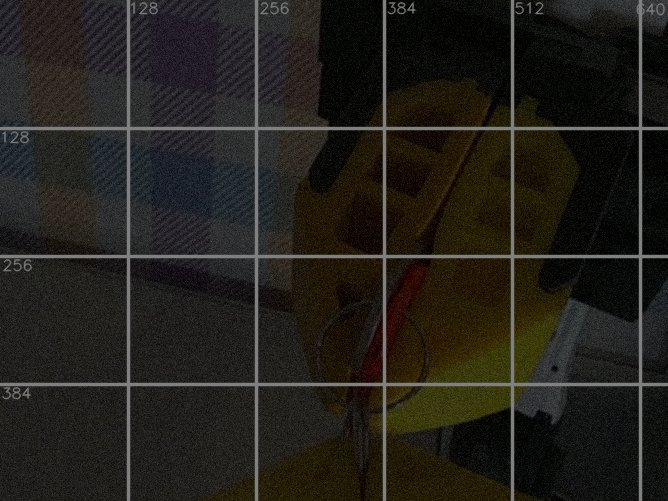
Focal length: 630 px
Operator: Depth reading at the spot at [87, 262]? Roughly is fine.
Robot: approximately 958 mm
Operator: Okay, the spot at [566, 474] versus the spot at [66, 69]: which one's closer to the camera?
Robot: the spot at [566, 474]
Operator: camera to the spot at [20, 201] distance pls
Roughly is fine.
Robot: approximately 932 mm
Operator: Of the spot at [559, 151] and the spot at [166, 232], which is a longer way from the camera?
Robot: the spot at [166, 232]
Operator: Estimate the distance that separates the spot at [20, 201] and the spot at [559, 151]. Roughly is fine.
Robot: approximately 961 mm
